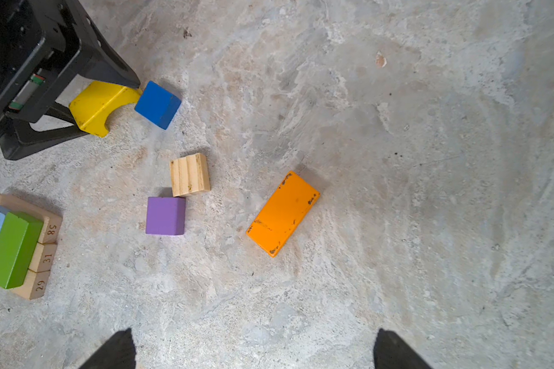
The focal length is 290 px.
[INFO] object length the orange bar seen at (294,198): 5.7 cm
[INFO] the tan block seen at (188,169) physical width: 3.2 cm
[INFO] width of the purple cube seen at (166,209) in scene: 3.3 cm
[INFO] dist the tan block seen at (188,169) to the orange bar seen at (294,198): 9.2 cm
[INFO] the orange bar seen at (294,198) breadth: 2.9 cm
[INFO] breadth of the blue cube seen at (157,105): 3.4 cm
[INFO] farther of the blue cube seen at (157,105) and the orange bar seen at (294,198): the blue cube
